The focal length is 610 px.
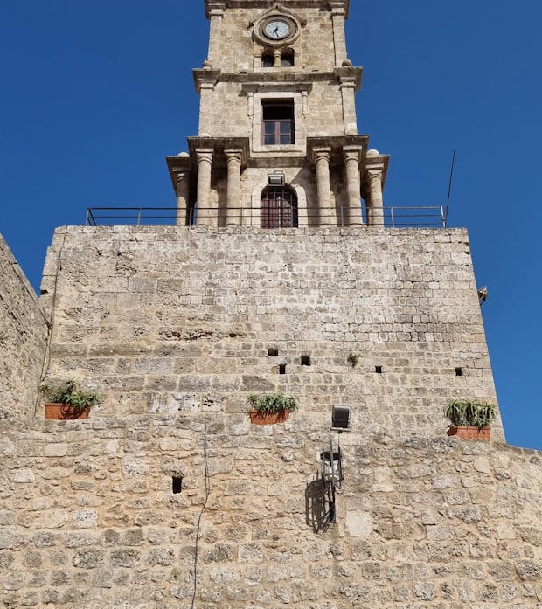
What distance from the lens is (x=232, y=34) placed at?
2356 centimetres

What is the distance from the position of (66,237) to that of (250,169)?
869 centimetres

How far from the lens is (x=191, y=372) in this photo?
12.0 meters

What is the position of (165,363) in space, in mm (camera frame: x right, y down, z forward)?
(-2073, 1168, 12082)

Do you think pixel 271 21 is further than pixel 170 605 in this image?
Yes

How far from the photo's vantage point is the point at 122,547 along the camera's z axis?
6553 mm

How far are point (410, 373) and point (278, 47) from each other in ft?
51.7

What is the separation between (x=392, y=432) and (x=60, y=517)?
6.73 metres

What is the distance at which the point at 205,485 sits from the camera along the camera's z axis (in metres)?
6.88

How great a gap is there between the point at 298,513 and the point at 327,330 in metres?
6.14

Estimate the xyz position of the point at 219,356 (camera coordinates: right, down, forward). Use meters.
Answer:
(-1.02, 1.05, 12.22)

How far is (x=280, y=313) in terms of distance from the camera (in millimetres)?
12756

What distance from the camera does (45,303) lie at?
12.6m

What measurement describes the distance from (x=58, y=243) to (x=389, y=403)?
7841 millimetres

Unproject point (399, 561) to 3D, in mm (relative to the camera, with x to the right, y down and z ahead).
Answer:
(1400, 2785, 6620)

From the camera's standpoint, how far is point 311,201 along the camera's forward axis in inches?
788

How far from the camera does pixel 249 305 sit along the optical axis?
12802 mm

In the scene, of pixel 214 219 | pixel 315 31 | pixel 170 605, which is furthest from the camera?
pixel 315 31

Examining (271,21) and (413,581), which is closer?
(413,581)

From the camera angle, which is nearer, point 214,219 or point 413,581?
point 413,581

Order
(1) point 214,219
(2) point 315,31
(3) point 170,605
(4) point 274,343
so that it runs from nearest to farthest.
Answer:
1. (3) point 170,605
2. (4) point 274,343
3. (1) point 214,219
4. (2) point 315,31

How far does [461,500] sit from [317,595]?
6.45 feet

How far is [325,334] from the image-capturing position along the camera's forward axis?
41.2 ft
